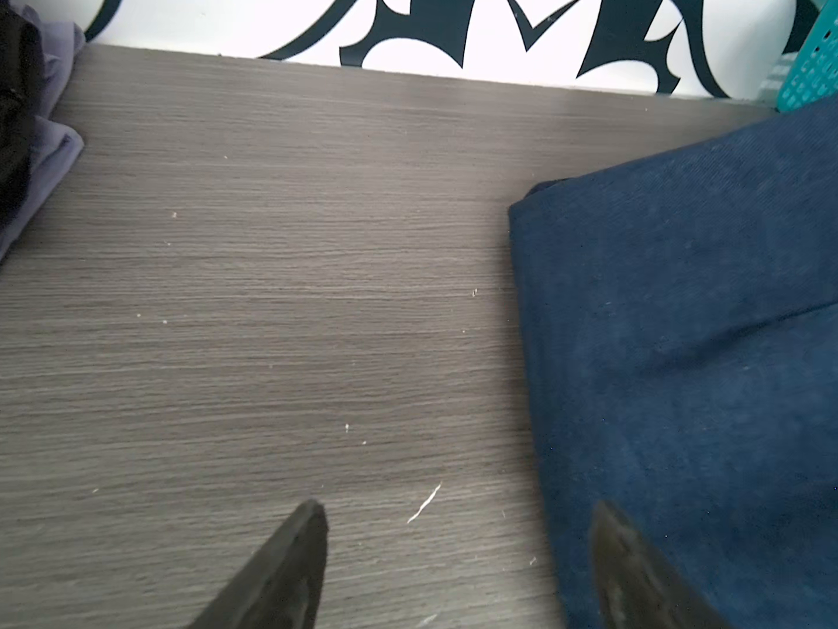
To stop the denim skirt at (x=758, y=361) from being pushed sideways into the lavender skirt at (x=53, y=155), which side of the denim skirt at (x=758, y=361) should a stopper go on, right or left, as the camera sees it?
Left.
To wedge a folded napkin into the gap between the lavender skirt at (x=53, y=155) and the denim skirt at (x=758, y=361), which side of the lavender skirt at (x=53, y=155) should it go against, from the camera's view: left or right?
Right.
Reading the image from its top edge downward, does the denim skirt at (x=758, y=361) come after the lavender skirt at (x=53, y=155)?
Yes.
